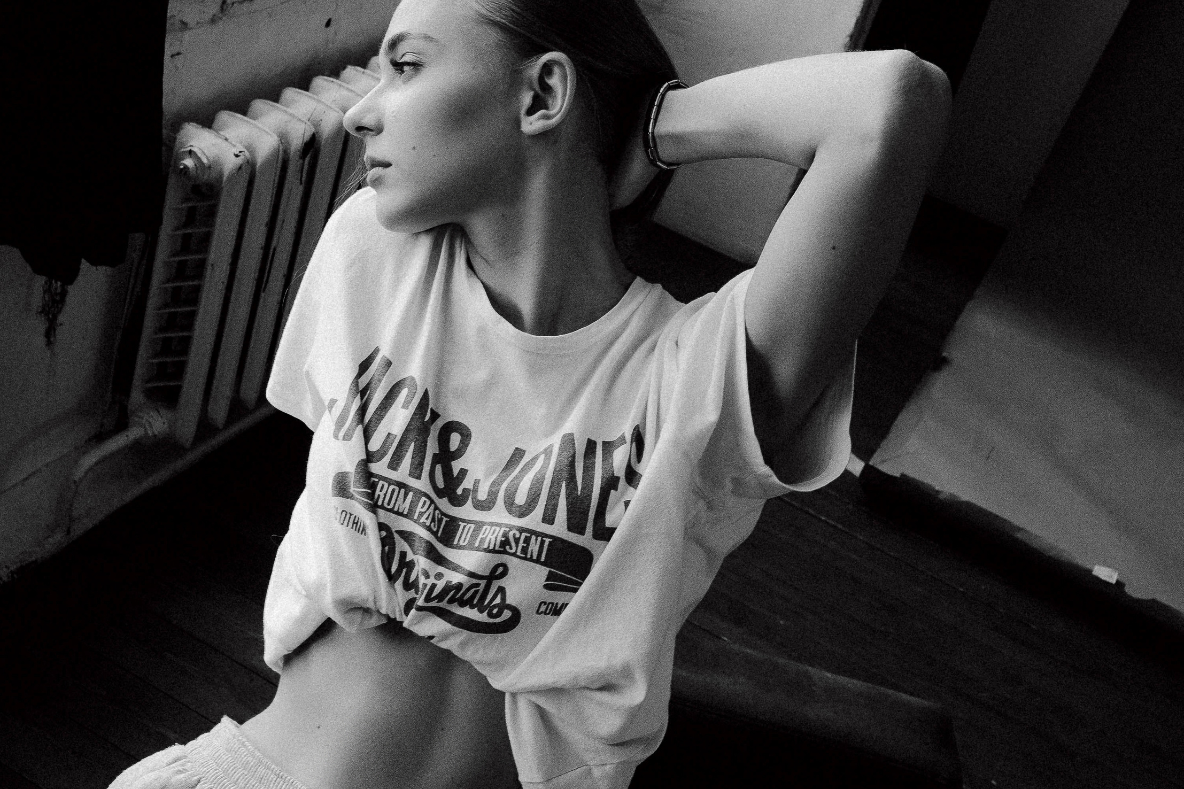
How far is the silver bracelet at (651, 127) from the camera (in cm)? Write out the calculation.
Opposite edges: (668, 80), (661, 171)
Real span: about 6.4 cm
Apparent span = sqrt((668 - 661)^2 + (171 - 80)^2) = 91 px
Focal length: about 1520 px
Distance = focal length * real span / apparent span = 1520 * 6.4 / 91 = 106.9 cm
